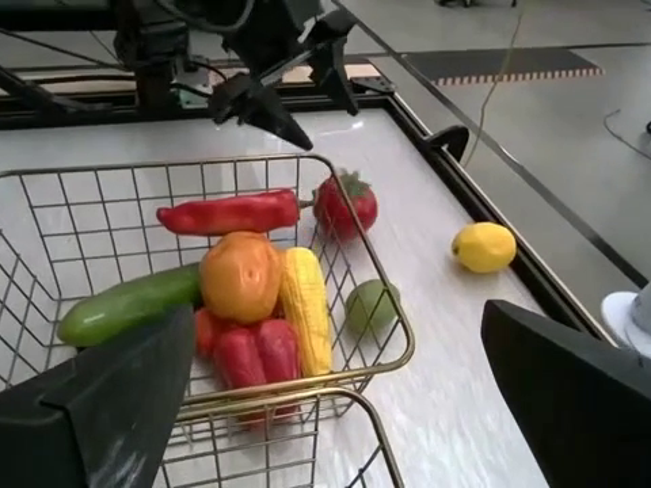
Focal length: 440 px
Query: 300 mm forward along the gripper axis — would that still leave it short of the green cucumber near (128, 305)? Yes or no?
Result: No.
Query: 500 mm forward along the gripper axis — would that still leave it short of the orange round fruit near (242, 275)? Yes or no?
Result: No.
Query: 100 mm forward along the gripper axis — would that still leave it short of the yellow corn cob near (304, 305)? Yes or no?
Result: Yes.
Query: 110 mm forward along the gripper axis — would that still leave it short of the long red pepper near (228, 214)? Yes or no?
Result: Yes.
Query: 97 mm forward along the gripper axis — would that still leave it short of the blocky red pepper near (261, 354)? Yes or no?
Result: Yes.
Query: right shift needed to reach the orange round fruit near (242, 275)? Yes or no?
Result: No.
Query: I'd like to know the vertical offset, gripper frame, from my fingers' line to the blocky red pepper near (261, 354). In mm, please. A rough figure will do.
Result: Should be 127 mm down.
Query: What's the lateral misalignment of the green cucumber near (128, 305) relative to the jaws? In mm, please. A rough figure will do.
Result: 146 mm left, approximately.
